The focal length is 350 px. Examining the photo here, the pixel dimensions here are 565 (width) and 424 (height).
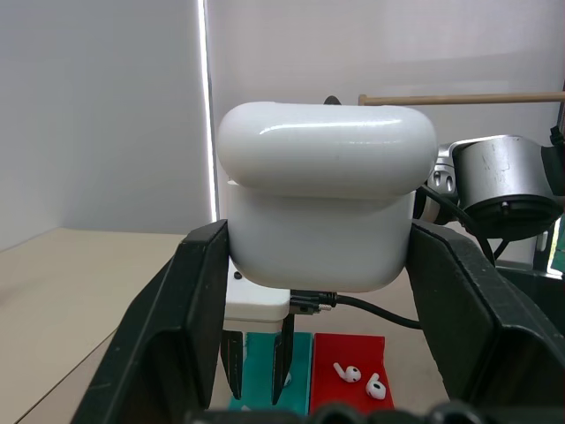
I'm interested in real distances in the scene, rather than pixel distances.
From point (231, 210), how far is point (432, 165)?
0.167 feet

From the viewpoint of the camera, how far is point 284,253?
0.094 metres

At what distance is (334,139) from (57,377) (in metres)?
0.395

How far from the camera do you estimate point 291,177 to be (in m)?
0.079

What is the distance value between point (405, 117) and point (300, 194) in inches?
1.15

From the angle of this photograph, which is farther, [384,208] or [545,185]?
[545,185]

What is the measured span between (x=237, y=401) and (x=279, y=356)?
0.261ft

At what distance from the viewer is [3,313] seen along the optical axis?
455mm

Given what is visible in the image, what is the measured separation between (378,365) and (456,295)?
1.033 feet

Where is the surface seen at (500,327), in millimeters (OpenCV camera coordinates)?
(37, 20, 59)

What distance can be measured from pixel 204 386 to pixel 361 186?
0.053 m

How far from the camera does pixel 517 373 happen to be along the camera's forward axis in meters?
0.061

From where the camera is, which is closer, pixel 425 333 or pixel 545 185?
pixel 425 333

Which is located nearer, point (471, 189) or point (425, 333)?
point (425, 333)

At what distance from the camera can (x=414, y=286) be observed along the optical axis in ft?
0.305

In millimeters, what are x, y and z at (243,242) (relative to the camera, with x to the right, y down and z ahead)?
(-11, 8, 94)

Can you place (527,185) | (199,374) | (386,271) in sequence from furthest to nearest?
(527,185)
(386,271)
(199,374)

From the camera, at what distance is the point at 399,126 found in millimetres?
75

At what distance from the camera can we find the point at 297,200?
89 mm

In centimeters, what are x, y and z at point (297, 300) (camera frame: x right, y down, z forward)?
(1.0, 6.1, 24.4)

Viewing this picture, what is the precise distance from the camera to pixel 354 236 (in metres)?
0.091

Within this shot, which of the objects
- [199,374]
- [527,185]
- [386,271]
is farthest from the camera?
[527,185]

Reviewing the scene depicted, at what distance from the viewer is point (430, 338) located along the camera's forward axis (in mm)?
80
